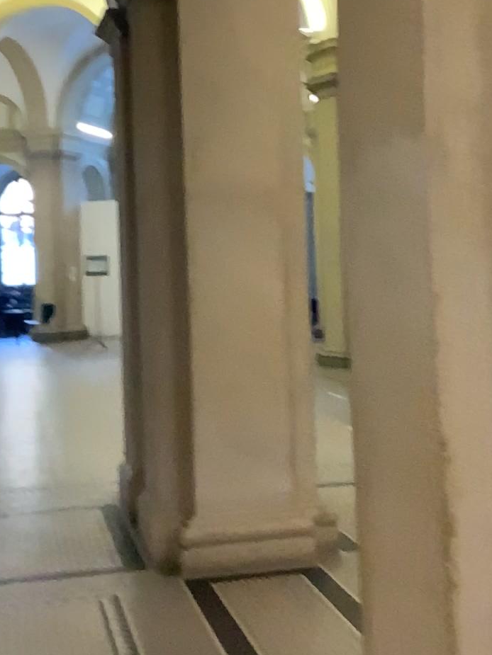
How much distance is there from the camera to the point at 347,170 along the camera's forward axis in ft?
7.87

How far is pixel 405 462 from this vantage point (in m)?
2.27

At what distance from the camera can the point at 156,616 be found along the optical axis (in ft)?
16.6

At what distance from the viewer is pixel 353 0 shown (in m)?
2.31

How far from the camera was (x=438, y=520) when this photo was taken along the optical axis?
6.95 feet

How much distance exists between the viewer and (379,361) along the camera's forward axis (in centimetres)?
236

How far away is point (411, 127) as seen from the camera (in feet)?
7.36

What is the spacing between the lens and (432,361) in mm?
2093
